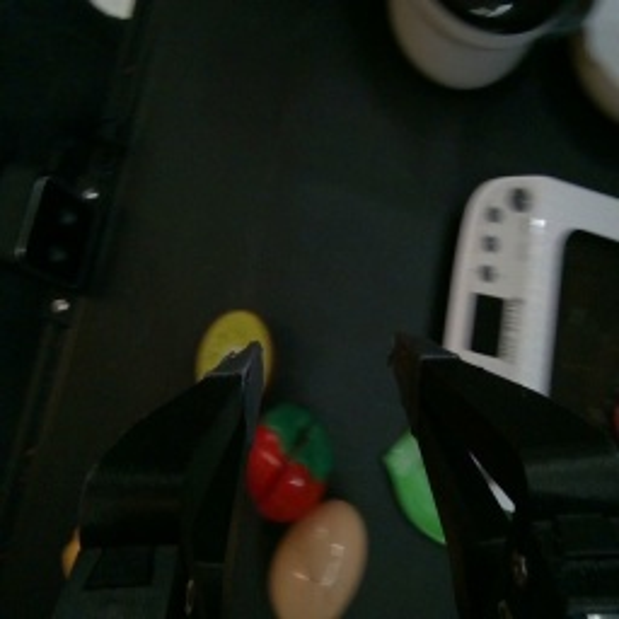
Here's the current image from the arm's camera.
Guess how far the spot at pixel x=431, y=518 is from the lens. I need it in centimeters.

Roughly 25.0 cm.

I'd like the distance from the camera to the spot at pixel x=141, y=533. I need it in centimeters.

Somewhere near 6.0 cm.

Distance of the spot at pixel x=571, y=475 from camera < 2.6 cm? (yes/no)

no

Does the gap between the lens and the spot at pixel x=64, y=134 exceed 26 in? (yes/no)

no

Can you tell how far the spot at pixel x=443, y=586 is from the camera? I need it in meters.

The depth is 0.255 m.

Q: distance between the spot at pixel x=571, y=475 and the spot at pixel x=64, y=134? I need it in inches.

The distance is about 13.4 in.

